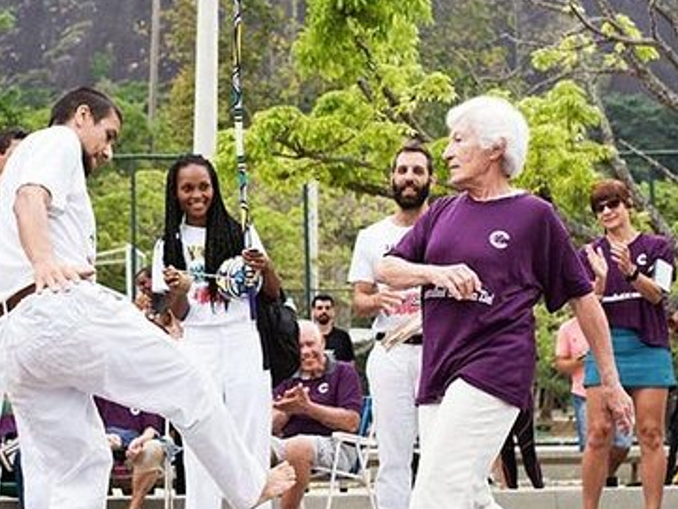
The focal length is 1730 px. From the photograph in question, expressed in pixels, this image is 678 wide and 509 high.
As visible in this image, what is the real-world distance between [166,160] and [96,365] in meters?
16.1

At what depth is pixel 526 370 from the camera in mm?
5783

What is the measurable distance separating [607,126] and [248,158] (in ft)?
10.9

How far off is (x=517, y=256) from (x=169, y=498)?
6.10 metres

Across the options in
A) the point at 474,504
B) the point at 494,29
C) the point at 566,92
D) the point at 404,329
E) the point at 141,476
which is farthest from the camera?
the point at 494,29

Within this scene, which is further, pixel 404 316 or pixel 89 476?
pixel 404 316

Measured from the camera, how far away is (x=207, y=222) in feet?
28.3

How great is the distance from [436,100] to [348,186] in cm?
117

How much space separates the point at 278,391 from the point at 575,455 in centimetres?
723

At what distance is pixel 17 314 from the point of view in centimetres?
580

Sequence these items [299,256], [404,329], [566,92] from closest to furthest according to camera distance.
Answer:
[404,329]
[566,92]
[299,256]

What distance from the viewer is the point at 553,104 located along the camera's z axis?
1564 cm

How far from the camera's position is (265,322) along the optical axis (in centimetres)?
885

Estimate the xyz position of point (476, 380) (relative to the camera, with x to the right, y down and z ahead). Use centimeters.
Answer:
(45, 41, 570)

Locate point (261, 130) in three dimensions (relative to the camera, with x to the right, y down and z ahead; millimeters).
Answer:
(-724, -1167, 16238)

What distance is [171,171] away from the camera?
8612mm

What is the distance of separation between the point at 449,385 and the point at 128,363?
108 cm

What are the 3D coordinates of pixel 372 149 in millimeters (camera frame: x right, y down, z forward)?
(310, -968, 15937)

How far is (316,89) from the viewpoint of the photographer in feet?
190

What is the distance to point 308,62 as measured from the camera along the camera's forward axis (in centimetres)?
1574

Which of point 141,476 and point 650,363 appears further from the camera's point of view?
point 141,476

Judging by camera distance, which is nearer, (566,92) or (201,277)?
(201,277)

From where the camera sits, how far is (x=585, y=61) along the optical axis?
16.5 metres
